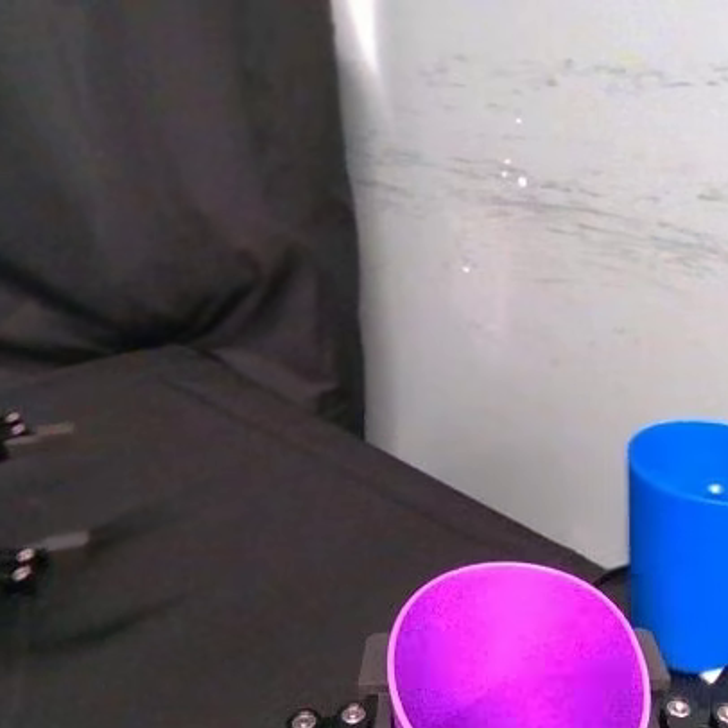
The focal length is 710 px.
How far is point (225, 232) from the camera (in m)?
0.738
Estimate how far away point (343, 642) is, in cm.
41.2
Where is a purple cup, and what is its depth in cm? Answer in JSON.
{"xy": [513, 694], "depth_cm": 17.1}
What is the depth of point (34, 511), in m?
0.523
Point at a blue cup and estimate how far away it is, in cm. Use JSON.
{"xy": [712, 537], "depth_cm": 22.8}
